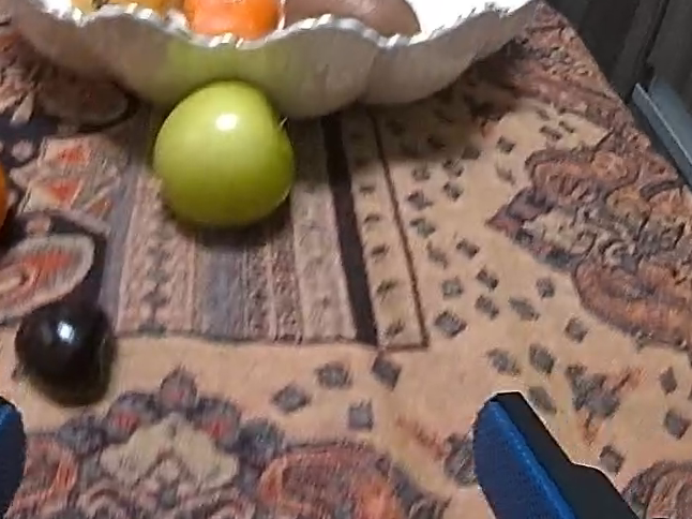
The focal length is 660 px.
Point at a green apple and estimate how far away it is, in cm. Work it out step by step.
Pixel: (223, 151)
Endpoints: (200, 89), (245, 225)
Apparent span = √((245 - 200)² + (225 - 89)²) = 143 px
Actual span ≈ 4.7 cm
Depth = focal length · actual span / apparent span = 660 · 4.7 / 143 = 21.7 cm
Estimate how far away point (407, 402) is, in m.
0.180
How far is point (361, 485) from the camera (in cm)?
16.0
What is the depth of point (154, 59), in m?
0.219
